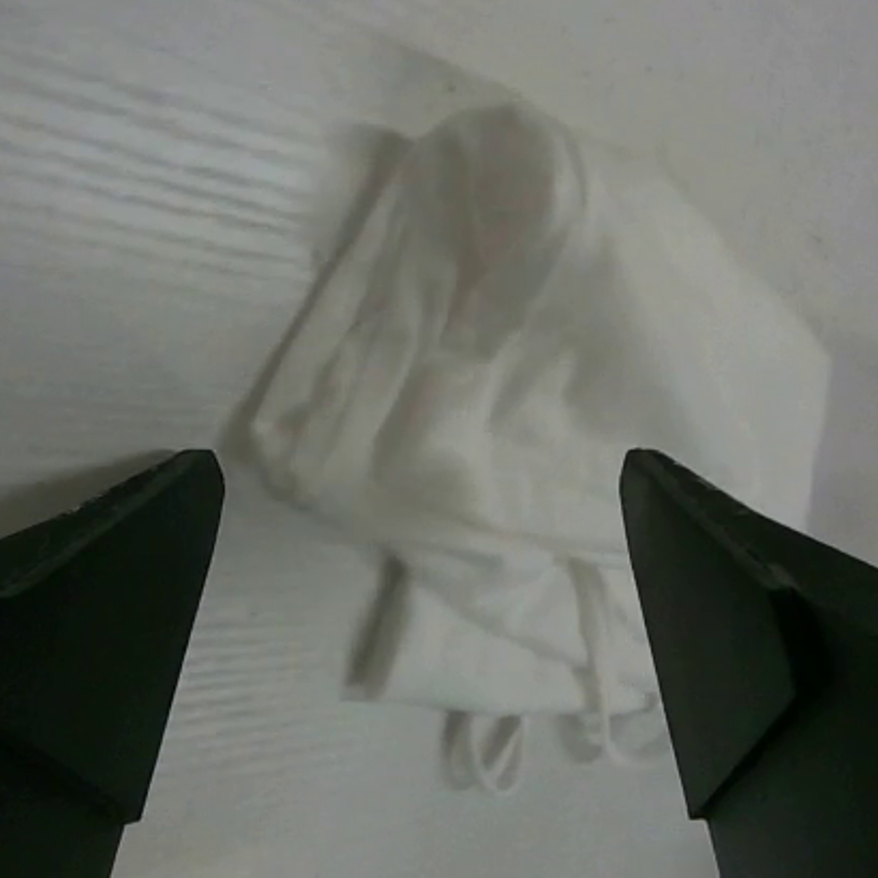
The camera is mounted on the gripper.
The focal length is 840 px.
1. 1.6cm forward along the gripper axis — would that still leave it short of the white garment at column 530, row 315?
yes
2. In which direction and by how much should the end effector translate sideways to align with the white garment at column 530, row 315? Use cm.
2.3cm right
